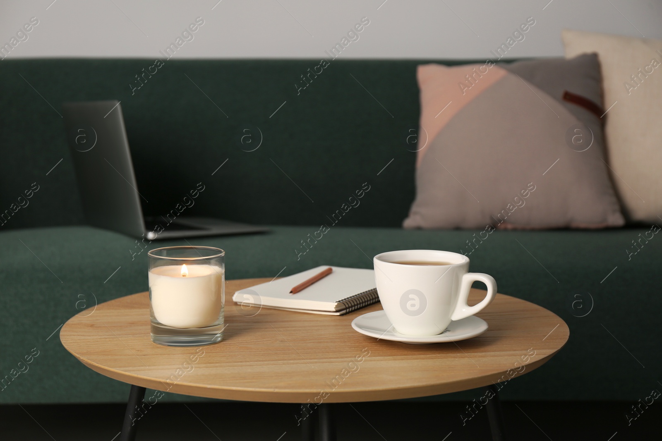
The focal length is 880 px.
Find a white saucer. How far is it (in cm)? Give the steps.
Pixel: (387, 330)
Edges: (351, 327), (486, 329)
Size in pixels = √((486 − 351)² + (329 − 327)²) = 135 px
Real size ≈ 14.6 cm
Distance = focal length × real size / size in pixels = 880 × 14.6 / 135 = 95.2 cm
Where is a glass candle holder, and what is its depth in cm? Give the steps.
Pixel: (187, 295)
Edges: (186, 345), (188, 246)
Size in pixels = √((188 − 186)² + (345 − 246)²) = 99 px
Real size ≈ 10.4 cm
Distance = focal length × real size / size in pixels = 880 × 10.4 / 99 = 92.4 cm
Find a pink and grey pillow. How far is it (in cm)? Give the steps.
Pixel: (512, 146)
Edges: (419, 141), (604, 148)
Size in pixels = √((604 − 419)² + (148 − 141)²) = 185 px
Real size ≈ 37.8 cm
Distance = focal length × real size / size in pixels = 880 × 37.8 / 185 = 179.8 cm
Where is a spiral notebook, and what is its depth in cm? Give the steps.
Pixel: (317, 294)
Edges: (232, 298), (375, 287)
Size in pixels = √((375 − 232)² + (298 − 287)²) = 143 px
Real size ≈ 17.7 cm
Distance = focal length × real size / size in pixels = 880 × 17.7 / 143 = 108.9 cm
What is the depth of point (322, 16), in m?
2.261
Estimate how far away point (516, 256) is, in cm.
155.3
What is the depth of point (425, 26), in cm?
228.8
